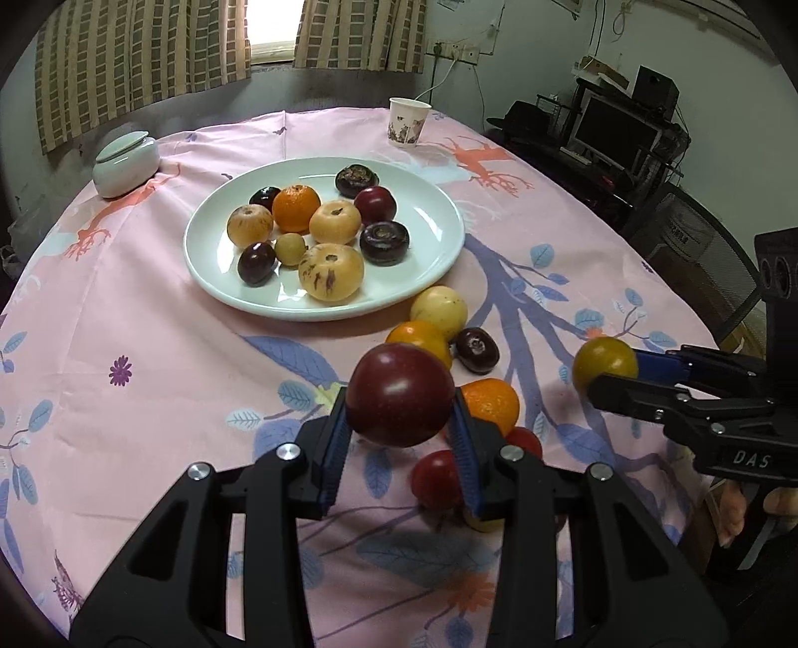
(1) Of the large dark red fruit near (400,392) and the paper cup, which is smaller once you account for perspective?
Solution: The large dark red fruit.
(2) Quick one: in the image, is the white plate near (428,212) down or up from the paper cup?
Solution: Down.
(3) The white plate near (428,212) is the target. Does the large dark red fruit near (400,392) need to go farther from the camera or closer to it to reach it? Answer with one word.
Solution: Farther.
(4) From where the camera sits, is the paper cup farther or closer than the large dark red fruit near (400,392)?
Solution: Farther.
